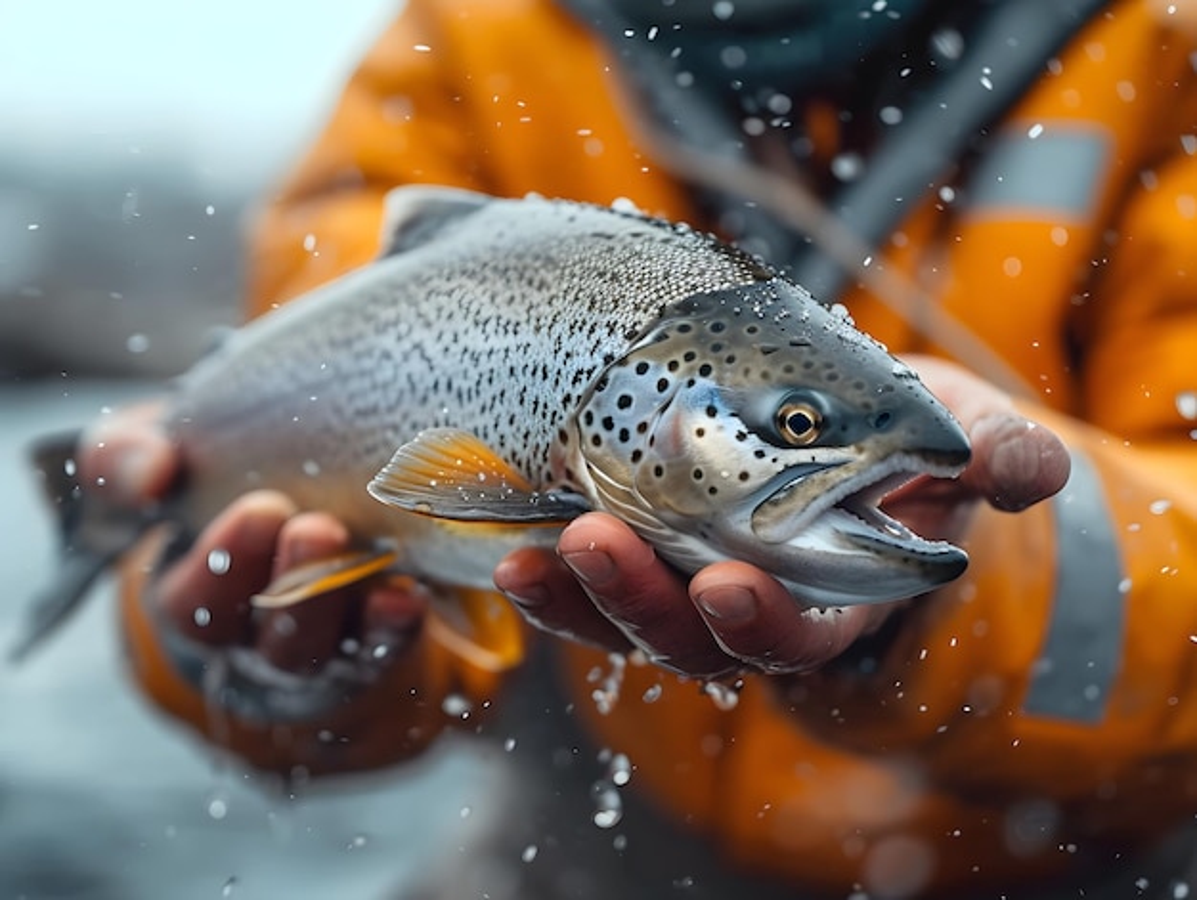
Input: depth from camera for the gray reflective stripe @ (x=1081, y=606)
(Unit: centimetres)
Output: 75.6 centimetres
